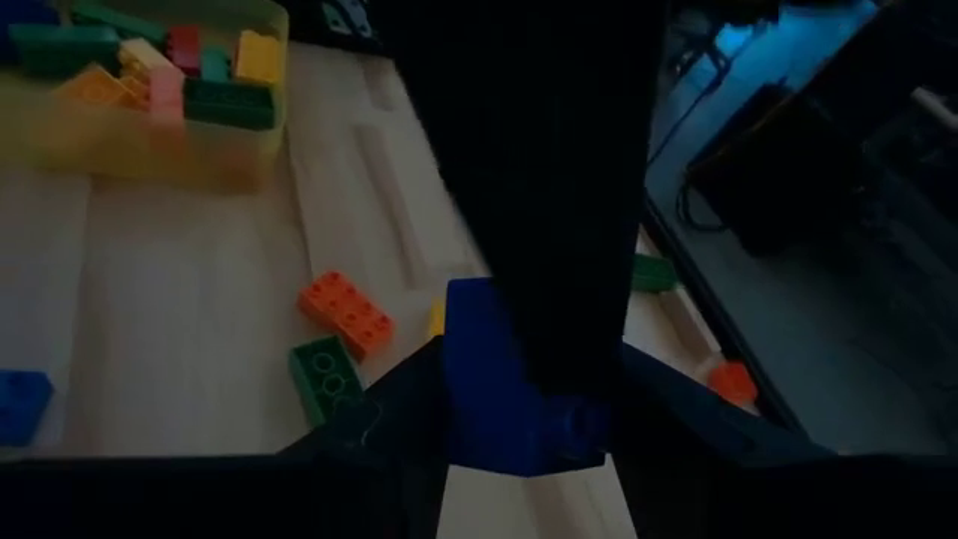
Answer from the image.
### Moving rightward in the image from the green brick located at (x=321, y=367), is the gripper heading toward or away from the small blue brick located at (x=24, y=384)?
Away from.

### If the small blue brick located at (x=24, y=384) were moved to exactly where the yellow brick located at (x=258, y=51) is, would it look smaller in the photo?
Yes.

### If the small blue brick located at (x=24, y=384) slid into the green brick located at (x=321, y=367), which way would the green brick located at (x=321, y=367) get knocked from the camera's view, right or left?
Right.

### In pixel coordinates with the origin at the top-left and y increasing downward, which has the larger y value: the green brick located at (x=321, y=367) or the yellow brick located at (x=258, y=51)?
The green brick.

### If this image were projected onto a see-through screen, is the yellow brick located at (x=258, y=51) on the left or right for viewers on the projector's side?
Left.

### To lose sight of the small orange block located at (x=334, y=304) as quickly as possible by panning, which way should the camera go, right or left?
Right.

